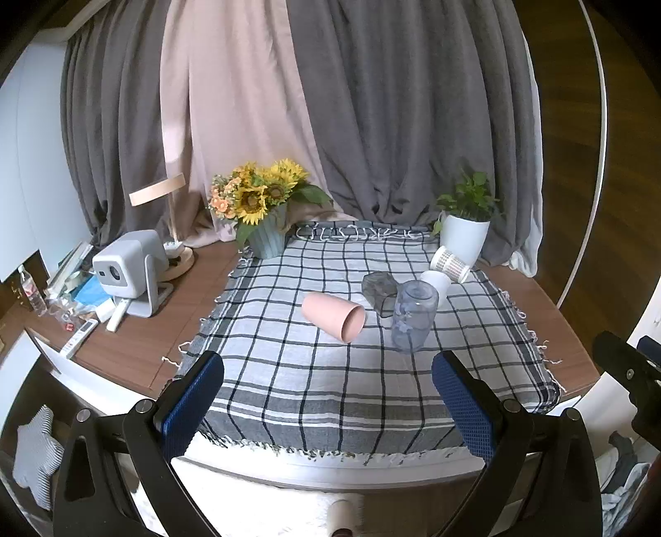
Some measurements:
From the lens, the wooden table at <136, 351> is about 43 centimeters away.
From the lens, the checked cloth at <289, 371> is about 40 centimeters away.
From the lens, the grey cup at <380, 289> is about 50 centimeters away.
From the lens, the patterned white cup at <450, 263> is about 58 centimeters away.
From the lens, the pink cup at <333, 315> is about 43 centimeters away.
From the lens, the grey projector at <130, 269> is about 44 centimeters away.
